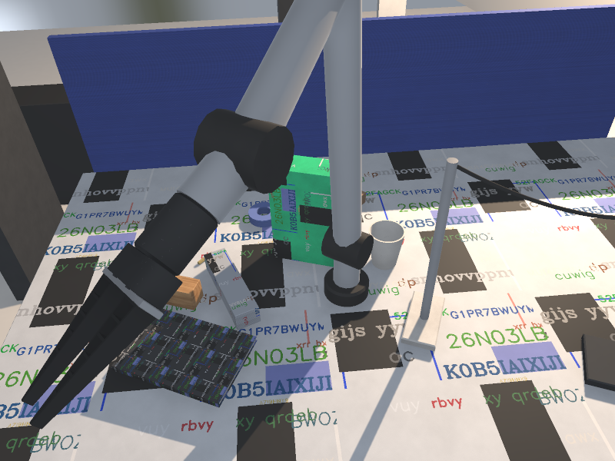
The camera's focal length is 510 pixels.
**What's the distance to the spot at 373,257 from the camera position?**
100.9cm

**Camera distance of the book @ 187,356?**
85.0cm

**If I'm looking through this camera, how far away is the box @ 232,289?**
93.1cm

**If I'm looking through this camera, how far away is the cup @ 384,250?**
97.0cm

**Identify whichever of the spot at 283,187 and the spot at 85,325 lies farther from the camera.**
the spot at 283,187

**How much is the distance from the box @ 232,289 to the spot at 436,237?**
38.2cm

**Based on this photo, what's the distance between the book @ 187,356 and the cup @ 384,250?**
40.9cm

